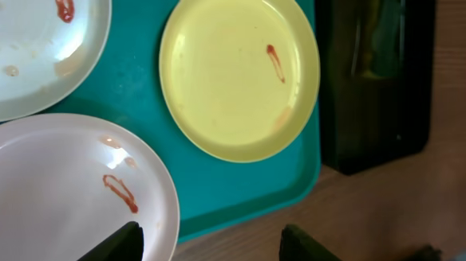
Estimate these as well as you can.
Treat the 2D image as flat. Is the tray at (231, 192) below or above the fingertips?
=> Above
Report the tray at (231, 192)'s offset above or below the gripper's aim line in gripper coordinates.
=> Down 10.7 centimeters
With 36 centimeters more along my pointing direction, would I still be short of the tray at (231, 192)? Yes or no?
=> No
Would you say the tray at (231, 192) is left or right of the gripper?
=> Right
